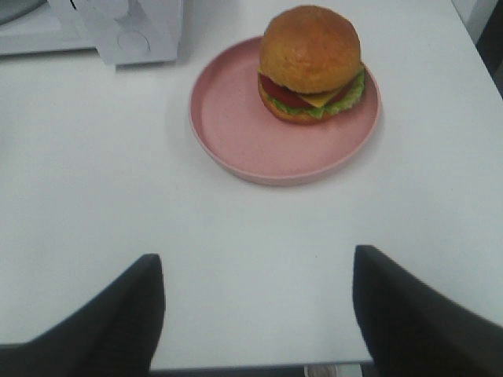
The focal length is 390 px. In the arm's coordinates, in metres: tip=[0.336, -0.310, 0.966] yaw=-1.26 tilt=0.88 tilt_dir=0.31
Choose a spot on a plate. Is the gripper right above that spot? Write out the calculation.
Plate: pixel (236, 126)
Going straight down, the gripper lands at: (244, 353)
Offset right in the image ≈ -0.011 m
Offset up in the image ≈ 0.237 m
Image right, in the arm's axes = (cos(yaw), sin(yaw)) = (cos(-1.26), sin(-1.26)) = (0.306, -0.952)
Image up, in the arm's axes = (-sin(yaw), cos(yaw)) = (0.952, 0.306)
Move = offset right × image right + offset up × image up = -0.011 × (0.306, -0.952) + 0.237 × (0.952, 0.306) = (0.222, 0.083) m
Target = tip + move = (0.336, -0.310) + (0.222, 0.083) = (0.558, -0.227) m
Distance to move = √(0.222² + 0.083²) = 0.237 m
Lined up (within 0.02 m)? 0.237 ≥ 0.02, so no
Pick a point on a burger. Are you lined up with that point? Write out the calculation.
Burger: pixel (311, 63)
Going straight down, the gripper lands at: (244, 353)
Offset right in the image ≈ 0.062 m
Offset up in the image ≈ 0.247 m
Image right, in the arm's axes = (cos(yaw), sin(yaw)) = (cos(-1.26), sin(-1.26)) = (0.306, -0.952)
Image up, in the arm's axes = (-sin(yaw), cos(yaw)) = (0.952, 0.306)
Move = offset right × image right + offset up × image up = 0.062 × (0.306, -0.952) + 0.247 × (0.952, 0.306) = (0.254, 0.017) m
Target = tip + move = (0.336, -0.310) + (0.254, 0.017) = (0.590, -0.293) m
Distance to move = √(0.254² + 0.017²) = 0.255 m
Lined up (within 0.02 m)? 0.255 ≥ 0.02, so no
